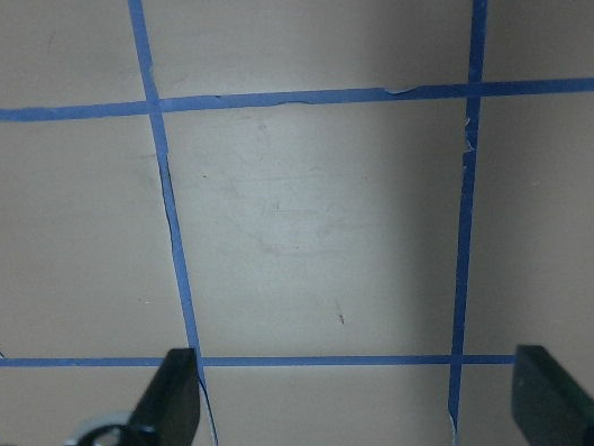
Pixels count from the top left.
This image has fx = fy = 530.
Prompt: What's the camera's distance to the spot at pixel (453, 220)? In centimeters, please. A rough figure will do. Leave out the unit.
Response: 42

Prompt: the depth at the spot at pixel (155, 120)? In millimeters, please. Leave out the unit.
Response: 411

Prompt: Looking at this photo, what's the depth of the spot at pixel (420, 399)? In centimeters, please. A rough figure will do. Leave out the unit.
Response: 49

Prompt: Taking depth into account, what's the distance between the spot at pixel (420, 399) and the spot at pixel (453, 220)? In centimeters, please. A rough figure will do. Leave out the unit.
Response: 18

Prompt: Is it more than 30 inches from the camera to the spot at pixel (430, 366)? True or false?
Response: False.

